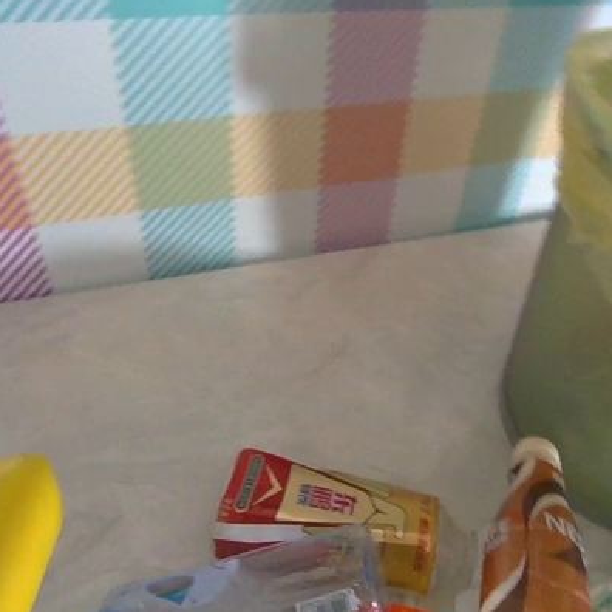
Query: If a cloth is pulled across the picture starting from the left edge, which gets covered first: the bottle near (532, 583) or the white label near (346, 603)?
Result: the white label
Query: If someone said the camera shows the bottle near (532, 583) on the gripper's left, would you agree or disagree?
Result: disagree
